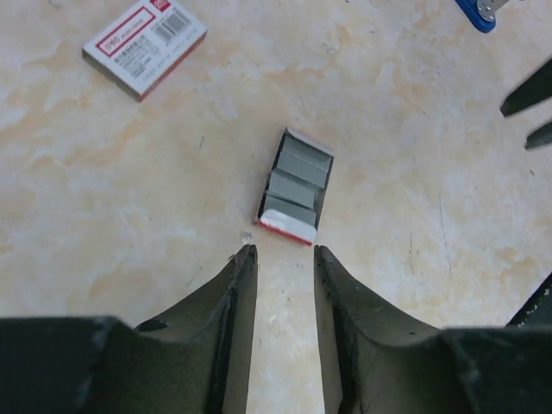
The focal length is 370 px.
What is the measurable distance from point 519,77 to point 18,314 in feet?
1.63

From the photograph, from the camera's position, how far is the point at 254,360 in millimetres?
45

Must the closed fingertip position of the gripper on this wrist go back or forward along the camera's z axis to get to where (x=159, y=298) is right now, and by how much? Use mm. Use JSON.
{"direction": "forward", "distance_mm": 50}

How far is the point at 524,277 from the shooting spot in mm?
324

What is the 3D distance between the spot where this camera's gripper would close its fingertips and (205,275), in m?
0.08

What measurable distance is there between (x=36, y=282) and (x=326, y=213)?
0.17 metres

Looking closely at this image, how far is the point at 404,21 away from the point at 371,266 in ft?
0.80

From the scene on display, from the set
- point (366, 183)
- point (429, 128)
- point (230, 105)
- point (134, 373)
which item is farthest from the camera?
point (429, 128)

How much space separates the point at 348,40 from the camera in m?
0.31

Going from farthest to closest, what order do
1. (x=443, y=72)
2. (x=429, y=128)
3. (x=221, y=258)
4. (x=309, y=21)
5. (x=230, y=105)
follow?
(x=443, y=72) > (x=429, y=128) > (x=309, y=21) > (x=230, y=105) > (x=221, y=258)

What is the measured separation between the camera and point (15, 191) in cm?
18.6

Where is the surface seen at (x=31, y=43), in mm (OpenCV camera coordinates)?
(-135, -90, 207)

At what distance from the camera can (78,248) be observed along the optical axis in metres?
0.19

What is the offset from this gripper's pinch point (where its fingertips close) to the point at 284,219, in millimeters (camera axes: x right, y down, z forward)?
(2, -12, 78)

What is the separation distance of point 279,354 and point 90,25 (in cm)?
22.5

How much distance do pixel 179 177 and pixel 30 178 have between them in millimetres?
74

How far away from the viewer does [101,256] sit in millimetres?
193

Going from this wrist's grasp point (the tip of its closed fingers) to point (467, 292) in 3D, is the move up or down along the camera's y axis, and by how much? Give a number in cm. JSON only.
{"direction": "down", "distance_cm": 4.9}

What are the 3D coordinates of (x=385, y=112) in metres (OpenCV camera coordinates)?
(0.091, -0.078, 0.305)

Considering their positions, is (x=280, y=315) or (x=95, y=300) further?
(x=280, y=315)

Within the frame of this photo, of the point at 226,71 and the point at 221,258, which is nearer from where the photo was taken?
the point at 221,258

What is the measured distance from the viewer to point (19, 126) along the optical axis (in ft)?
0.64

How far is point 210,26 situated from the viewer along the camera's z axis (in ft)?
0.85

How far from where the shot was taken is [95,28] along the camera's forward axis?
8.82 inches

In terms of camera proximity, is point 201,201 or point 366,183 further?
point 366,183

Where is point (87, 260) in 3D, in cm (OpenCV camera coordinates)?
(-9.6, 2.7, 19.0)

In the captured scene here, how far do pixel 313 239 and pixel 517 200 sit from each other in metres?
0.24
